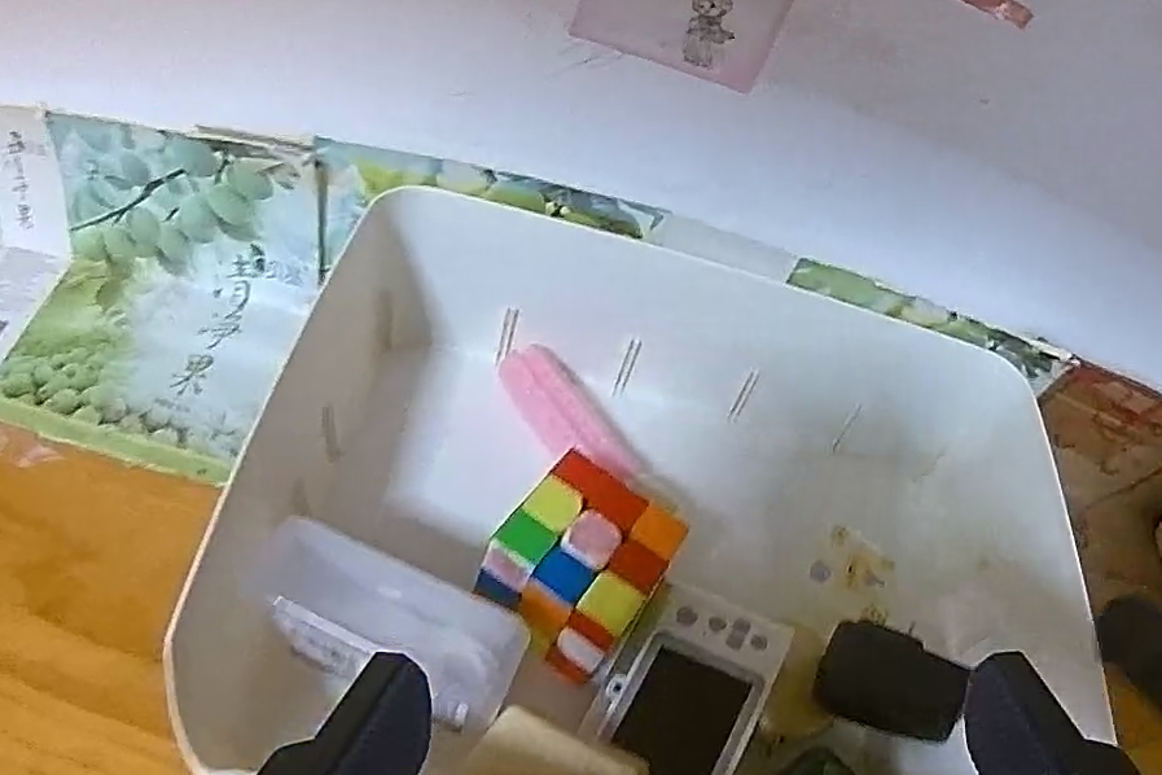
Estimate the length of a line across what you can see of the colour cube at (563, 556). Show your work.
Actual size ≈ 5.4 cm
Edge pixels: (509, 520), (641, 610)
Size in the image = √((641 − 509)² + (610 − 520)²) = 160 px
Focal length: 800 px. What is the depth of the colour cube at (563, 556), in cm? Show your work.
Distance from the camera = focal length × actual size ÷ size in the image = 800 × 5.4 ÷ 160 = 27.0 cm
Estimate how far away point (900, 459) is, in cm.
41.7
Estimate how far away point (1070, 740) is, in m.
0.085
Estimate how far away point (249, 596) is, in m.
0.221
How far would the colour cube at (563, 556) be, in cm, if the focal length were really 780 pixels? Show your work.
Distance from the camera = focal length × actual size ÷ size in the image = 780 × 5.4 ÷ 160 = 26.3 cm
